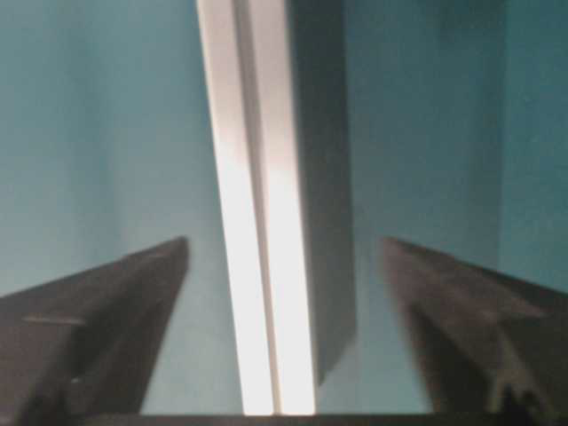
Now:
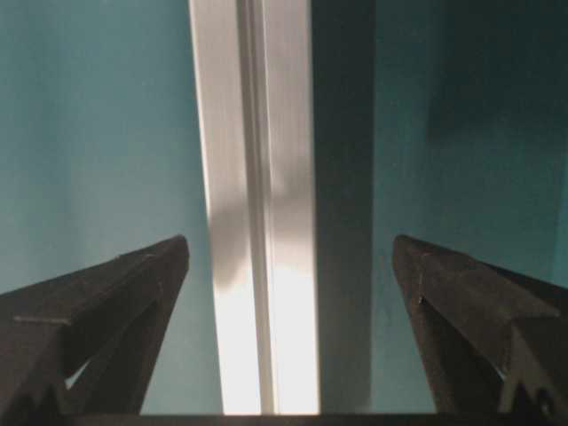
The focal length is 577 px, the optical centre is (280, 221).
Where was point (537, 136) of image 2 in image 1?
[480, 104]
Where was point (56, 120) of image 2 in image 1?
[97, 104]
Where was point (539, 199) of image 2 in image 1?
[485, 156]
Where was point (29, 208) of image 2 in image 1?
[76, 177]
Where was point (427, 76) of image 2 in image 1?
[389, 59]
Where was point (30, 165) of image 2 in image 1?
[77, 142]
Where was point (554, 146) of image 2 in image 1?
[494, 112]
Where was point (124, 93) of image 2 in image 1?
[151, 81]
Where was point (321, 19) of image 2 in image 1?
[304, 17]
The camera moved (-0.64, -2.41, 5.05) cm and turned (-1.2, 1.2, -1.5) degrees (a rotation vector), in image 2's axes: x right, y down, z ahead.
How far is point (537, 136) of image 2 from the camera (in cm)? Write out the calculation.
Same point in image 1: (480, 104)
Lens distortion: small
Corrected for the turn = (480, 104) rotated by (1.2, -1.2, 1.5) degrees = (471, 97)
Parallax in x = 471 − 537 = -66 px
Pixels from centre = 471 − 280 = 191 px
Depth = (focal length × move right − pixels from centre × move ahead) / parallax = (577 × (-0.64) − 191 × 5.05) / (-66) = (-369.28 − 964.55) / (-66) = -1333.83 / (-66) = 20.2 cm
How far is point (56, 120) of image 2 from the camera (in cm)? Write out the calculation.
Same point in image 1: (97, 104)
Lens distortion: small
Corrected for the turn = (97, 104) rotated by (1.2, -1.2, 1.5) degrees = (86, 86)
Parallax in y = 86 − 120 = -34 px
Pixels from centre = 86 − 221 = -135 px
Depth = (focal length × move down − pixels from centre × move ahead) / parallax = (577 × (-2.41) − (-135) × 5.05) / (-34) = (-1390.57 − (-681.75)) / (-34) = -708.82 / (-34) = 20.8 cm
